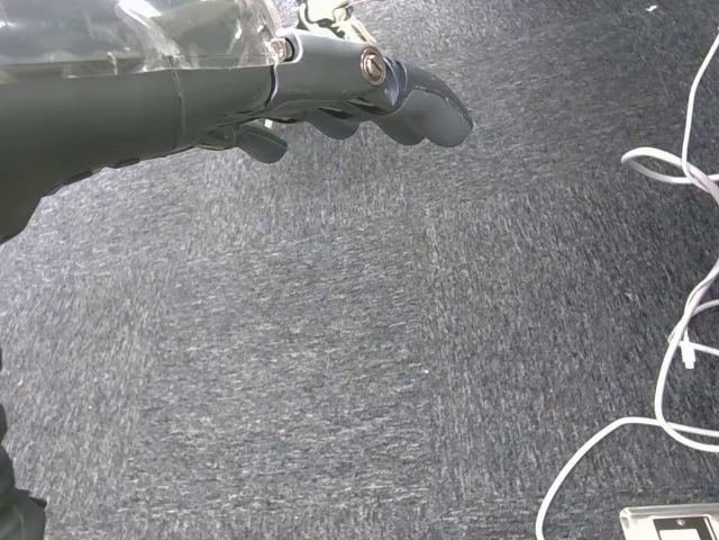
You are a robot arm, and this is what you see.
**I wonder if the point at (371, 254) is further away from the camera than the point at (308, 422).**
Yes

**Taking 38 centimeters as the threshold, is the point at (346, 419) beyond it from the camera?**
Yes

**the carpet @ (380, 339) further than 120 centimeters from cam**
No

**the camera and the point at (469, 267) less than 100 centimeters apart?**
Yes

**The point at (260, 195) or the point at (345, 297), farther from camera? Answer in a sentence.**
The point at (260, 195) is further.

